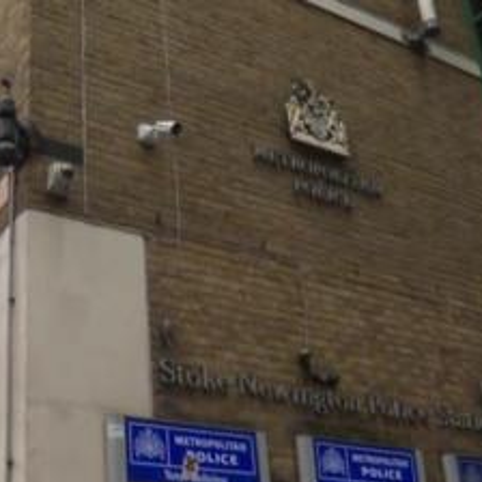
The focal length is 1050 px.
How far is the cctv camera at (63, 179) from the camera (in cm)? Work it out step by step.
Endpoints: (60, 161), (60, 198)
Physical span ~ 24.3 cm
Span in pixels = 198 - 161 = 37 px
Depth = focal length * physical span / span in pixels = 1050 * 24.3 / 37 = 689.6 cm
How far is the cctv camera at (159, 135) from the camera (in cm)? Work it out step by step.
Endpoints: (135, 136), (183, 128)
Physical span ~ 33.9 cm
Span in pixels = sqrt((183 - 135)**2 + (136 - 128)**2) = 49 px
Depth = focal length * physical span / span in pixels = 1050 * 33.9 / 49 = 726.4 cm
